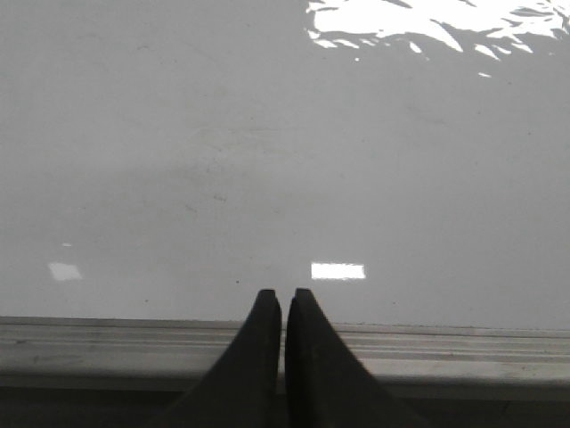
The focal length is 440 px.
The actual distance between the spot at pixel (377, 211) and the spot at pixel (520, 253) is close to 5.7 cm.
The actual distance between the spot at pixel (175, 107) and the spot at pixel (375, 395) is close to 14.1 cm.
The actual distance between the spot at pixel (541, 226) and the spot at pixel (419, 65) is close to 7.9 cm.
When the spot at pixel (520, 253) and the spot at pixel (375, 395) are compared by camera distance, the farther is the spot at pixel (520, 253).
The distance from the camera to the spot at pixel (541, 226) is 17.2 cm.
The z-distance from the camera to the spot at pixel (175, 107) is 17.9 cm.
